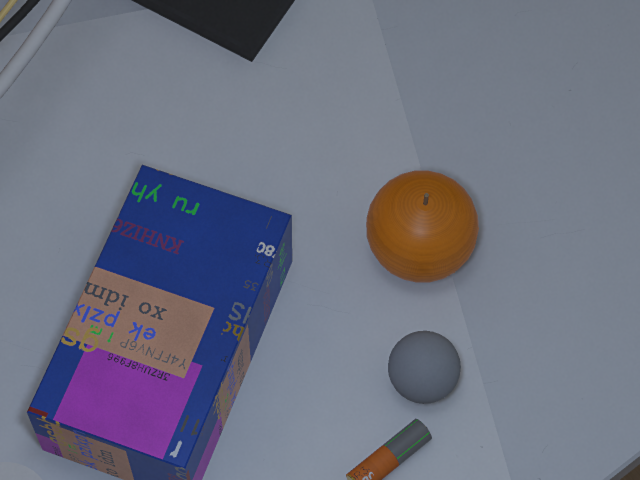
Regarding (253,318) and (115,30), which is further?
(115,30)

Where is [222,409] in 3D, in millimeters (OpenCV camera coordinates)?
(-52, 91, 959)

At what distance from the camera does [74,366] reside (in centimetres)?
93.0

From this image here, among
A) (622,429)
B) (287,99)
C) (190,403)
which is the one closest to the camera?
(190,403)

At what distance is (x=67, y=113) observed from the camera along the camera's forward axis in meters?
1.066

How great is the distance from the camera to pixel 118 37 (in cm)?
108.8

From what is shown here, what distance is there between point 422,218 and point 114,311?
0.174 meters

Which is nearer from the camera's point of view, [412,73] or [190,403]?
[190,403]

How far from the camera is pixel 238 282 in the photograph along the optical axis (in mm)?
951

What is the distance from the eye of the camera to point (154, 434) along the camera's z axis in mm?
915

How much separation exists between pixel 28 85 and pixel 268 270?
21.8cm

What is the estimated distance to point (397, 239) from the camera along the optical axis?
97.8cm

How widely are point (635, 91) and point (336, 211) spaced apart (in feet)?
0.650

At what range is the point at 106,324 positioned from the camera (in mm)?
940

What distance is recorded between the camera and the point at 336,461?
0.975 meters

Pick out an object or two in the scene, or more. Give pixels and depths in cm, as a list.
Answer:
- battery (392, 453): 96.3 cm

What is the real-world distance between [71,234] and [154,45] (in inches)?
5.28

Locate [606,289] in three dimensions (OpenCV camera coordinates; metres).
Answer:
(0.164, 0.028, 1.021)
